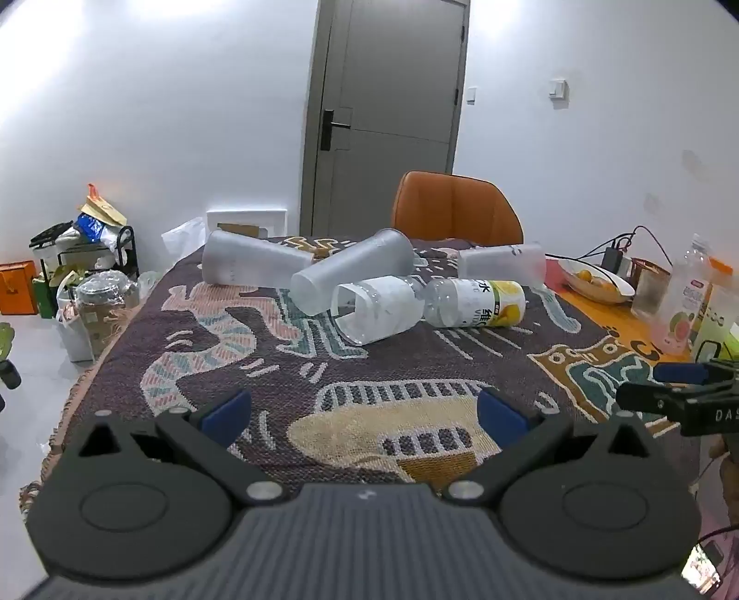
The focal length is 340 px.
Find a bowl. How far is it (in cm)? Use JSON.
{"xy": [606, 297], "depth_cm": 59.5}
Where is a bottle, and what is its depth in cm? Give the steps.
Pixel: (455, 303)
Opposite edges: (474, 279), (474, 327)
Size in the image = 327 − 279 = 48 px
Actual size ≈ 5.9 cm
Depth = focal length × actual size ÷ size in the image = 340 × 5.9 ÷ 48 = 41.8 cm
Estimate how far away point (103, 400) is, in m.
0.243
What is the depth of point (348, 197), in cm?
189.1
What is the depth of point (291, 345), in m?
0.366
